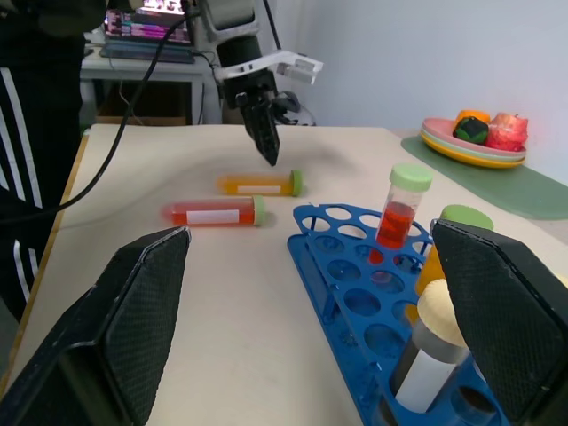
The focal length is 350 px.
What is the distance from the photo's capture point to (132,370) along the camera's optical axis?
0.208 feet

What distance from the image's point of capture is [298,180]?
1.521 ft

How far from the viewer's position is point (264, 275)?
13.26 inches

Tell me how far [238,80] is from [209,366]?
290 mm

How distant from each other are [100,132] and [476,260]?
64.6cm

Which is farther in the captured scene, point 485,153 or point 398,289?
point 485,153

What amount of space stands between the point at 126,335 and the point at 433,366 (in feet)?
0.535

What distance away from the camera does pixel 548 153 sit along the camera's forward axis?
0.650 meters

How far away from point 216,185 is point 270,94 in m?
0.143

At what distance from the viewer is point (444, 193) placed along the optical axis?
1.778ft

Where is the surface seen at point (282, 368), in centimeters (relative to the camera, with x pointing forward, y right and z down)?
(25.5, 0.0, 11.5)

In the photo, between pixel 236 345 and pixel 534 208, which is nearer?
pixel 236 345

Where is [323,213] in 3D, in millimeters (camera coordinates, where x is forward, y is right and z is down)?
(361, 42, 2)

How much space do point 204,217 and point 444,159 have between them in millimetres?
497

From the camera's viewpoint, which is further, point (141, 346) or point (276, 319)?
point (276, 319)

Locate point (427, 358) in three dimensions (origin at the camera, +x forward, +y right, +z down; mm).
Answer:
(175, 72, 74)

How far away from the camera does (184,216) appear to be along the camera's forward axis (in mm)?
376

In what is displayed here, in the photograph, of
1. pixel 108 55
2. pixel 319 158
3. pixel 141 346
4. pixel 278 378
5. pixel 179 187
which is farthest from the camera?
pixel 108 55

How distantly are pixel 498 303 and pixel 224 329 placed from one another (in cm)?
23.7

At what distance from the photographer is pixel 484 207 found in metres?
0.519

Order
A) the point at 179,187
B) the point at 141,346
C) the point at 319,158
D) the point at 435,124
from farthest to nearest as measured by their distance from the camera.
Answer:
the point at 435,124 > the point at 319,158 > the point at 179,187 > the point at 141,346

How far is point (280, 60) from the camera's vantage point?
15.51 inches

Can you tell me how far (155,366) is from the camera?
0.073 m
